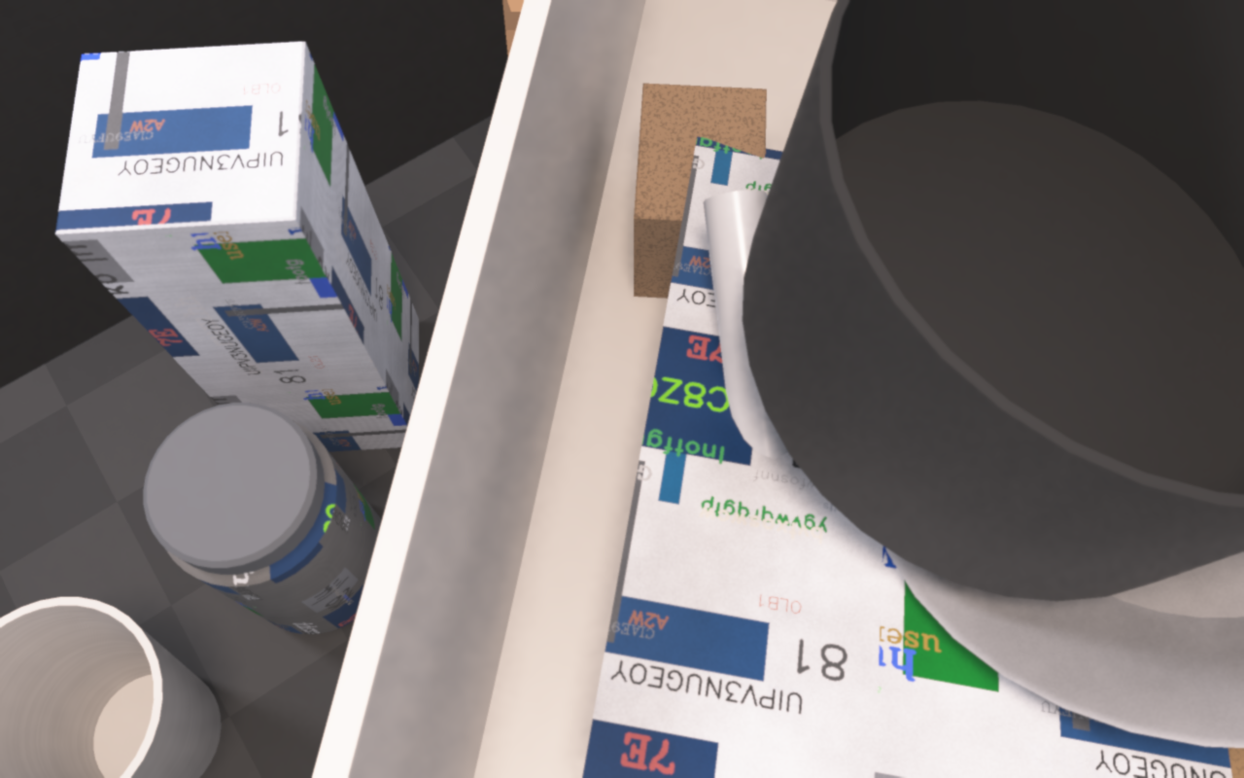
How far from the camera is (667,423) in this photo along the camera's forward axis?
42.2cm

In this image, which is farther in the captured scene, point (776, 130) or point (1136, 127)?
point (776, 130)

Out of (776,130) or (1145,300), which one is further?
(776,130)

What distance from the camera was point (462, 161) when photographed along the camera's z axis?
600mm

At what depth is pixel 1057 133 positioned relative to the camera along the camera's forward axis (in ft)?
1.383

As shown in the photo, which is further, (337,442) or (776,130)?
(776,130)

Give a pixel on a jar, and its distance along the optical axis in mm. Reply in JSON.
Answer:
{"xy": [262, 516], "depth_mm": 394}

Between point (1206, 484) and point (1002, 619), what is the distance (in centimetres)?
8.3

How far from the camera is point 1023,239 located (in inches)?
15.83

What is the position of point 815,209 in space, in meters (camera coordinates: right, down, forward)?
(0.050, -0.046, 0.286)

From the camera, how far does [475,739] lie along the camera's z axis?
465 millimetres

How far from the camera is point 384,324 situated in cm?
47.2

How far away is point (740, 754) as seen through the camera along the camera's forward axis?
0.356 metres

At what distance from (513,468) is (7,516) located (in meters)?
0.264

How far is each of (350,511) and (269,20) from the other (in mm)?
482

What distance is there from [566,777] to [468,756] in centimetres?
4.8

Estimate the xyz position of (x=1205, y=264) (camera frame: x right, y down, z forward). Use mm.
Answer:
(214, -46, 406)

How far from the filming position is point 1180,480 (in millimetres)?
372
